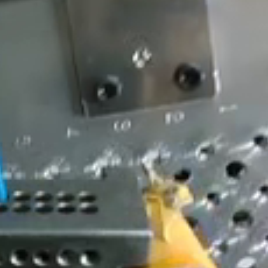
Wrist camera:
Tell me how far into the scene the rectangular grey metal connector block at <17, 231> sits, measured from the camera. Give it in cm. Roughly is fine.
Around 11 cm.
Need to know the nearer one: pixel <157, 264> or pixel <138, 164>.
Pixel <157, 264> is the nearer one.
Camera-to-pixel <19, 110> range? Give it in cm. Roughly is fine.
Maybe 29 cm.
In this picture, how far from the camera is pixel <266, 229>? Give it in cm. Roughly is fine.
Roughly 31 cm.
